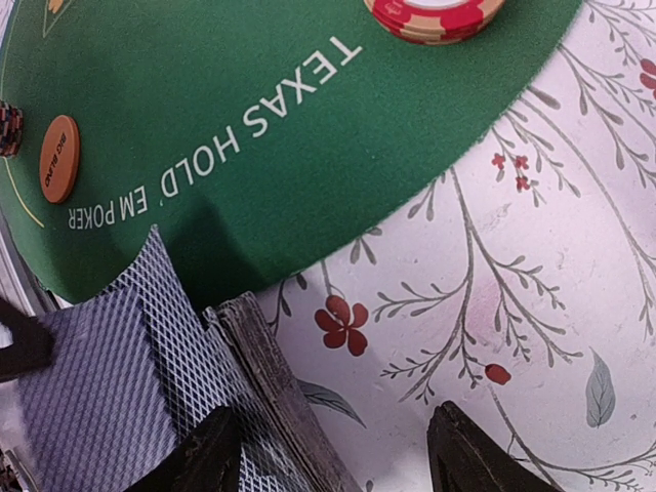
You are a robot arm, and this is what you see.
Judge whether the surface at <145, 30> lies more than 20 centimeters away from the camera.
no
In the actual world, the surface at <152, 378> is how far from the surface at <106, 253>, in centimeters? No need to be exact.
7 centimeters
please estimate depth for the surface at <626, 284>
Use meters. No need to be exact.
0.07 meters
